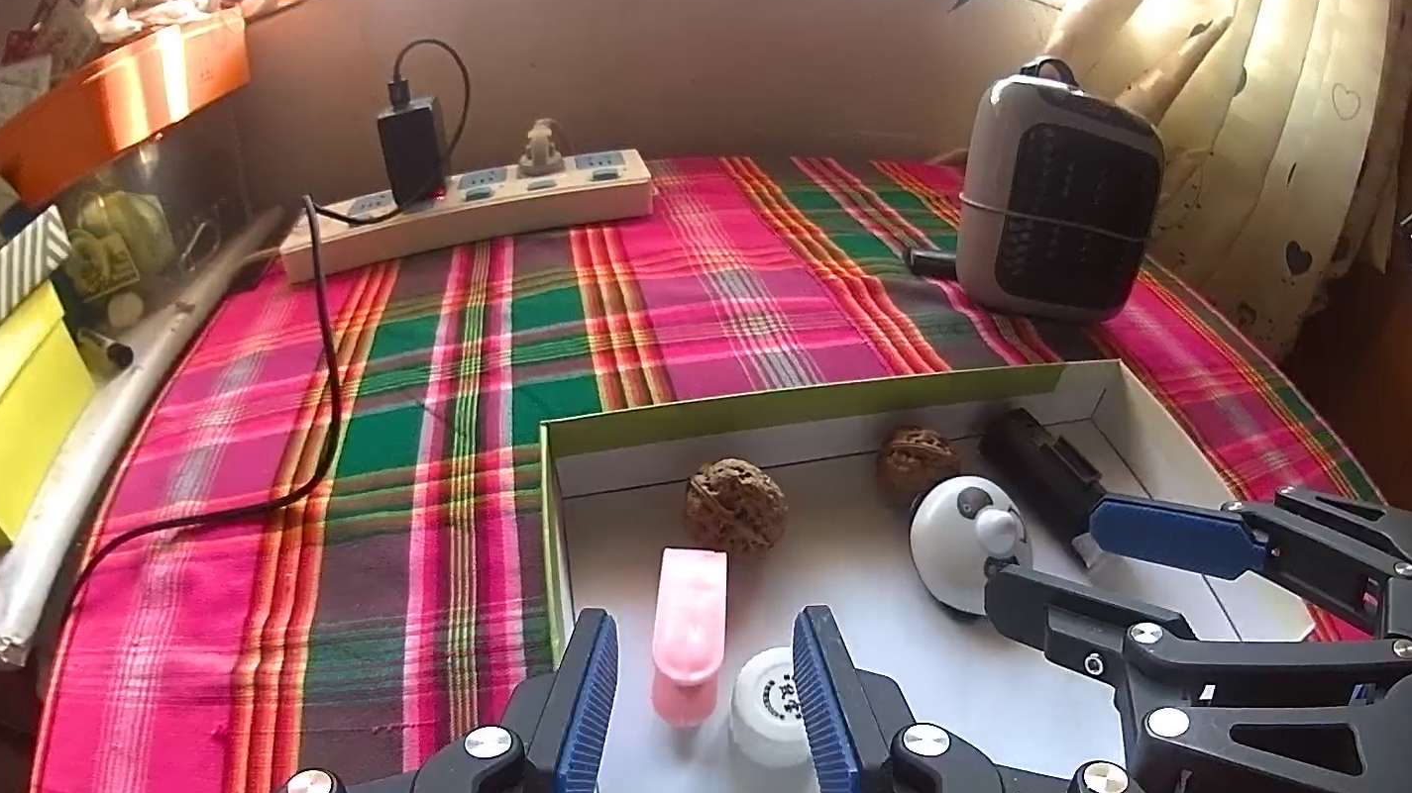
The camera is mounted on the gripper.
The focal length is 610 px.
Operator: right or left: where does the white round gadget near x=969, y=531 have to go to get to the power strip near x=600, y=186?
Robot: Left.
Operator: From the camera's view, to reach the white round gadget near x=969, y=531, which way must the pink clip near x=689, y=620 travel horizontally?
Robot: Right.
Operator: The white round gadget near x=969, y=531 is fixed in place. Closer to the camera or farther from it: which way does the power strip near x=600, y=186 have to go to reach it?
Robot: Closer.
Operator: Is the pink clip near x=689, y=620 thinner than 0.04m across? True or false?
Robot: True.
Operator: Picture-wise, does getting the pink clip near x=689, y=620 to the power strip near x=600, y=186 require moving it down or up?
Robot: Up.
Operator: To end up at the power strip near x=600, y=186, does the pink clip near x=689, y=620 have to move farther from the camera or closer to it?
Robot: Farther.
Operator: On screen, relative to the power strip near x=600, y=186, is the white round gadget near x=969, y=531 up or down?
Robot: Down.
